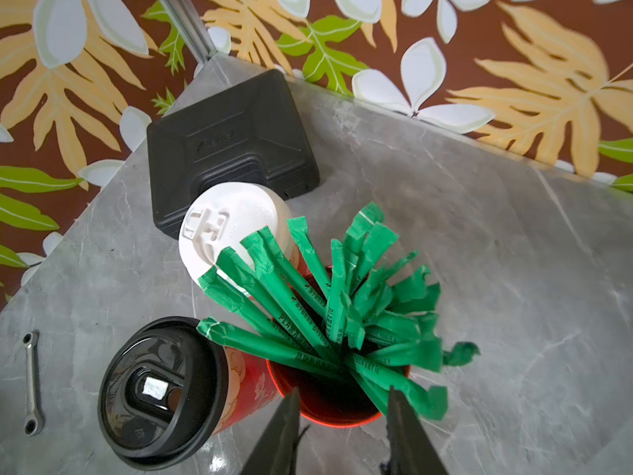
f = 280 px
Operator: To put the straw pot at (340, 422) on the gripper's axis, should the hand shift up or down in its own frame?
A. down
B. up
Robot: A
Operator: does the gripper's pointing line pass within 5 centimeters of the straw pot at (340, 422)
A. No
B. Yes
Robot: A
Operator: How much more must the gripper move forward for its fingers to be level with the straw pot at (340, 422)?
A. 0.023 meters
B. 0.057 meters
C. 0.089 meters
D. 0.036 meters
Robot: B
